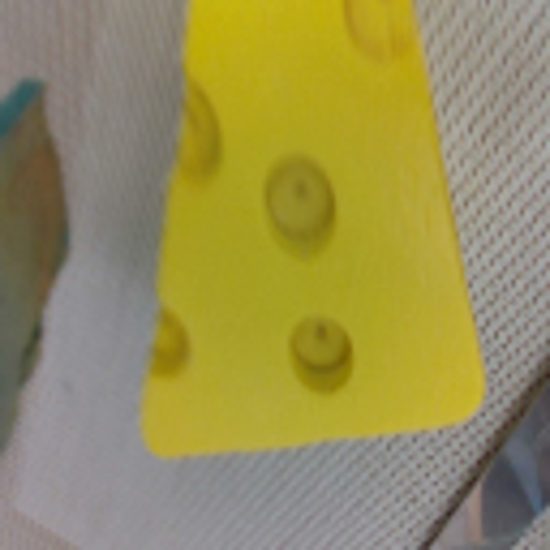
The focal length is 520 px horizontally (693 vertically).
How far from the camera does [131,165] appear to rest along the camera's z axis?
93 mm

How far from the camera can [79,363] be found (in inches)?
4.21

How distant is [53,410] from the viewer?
0.111 m

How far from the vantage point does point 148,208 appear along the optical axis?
96mm

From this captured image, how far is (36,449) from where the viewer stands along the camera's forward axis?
0.373ft

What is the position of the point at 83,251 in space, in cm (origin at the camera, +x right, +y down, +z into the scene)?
(-3.6, -0.4, 9.8)

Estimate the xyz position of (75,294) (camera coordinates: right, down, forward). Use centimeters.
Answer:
(-3.8, 0.2, 10.1)

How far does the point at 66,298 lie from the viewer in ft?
0.333

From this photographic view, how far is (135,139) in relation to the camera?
3.60 inches

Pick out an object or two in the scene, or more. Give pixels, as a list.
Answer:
- woven placemat [504, 174]
- yellow holed cheese wedge [311, 216]

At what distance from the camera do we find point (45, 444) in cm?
11.4
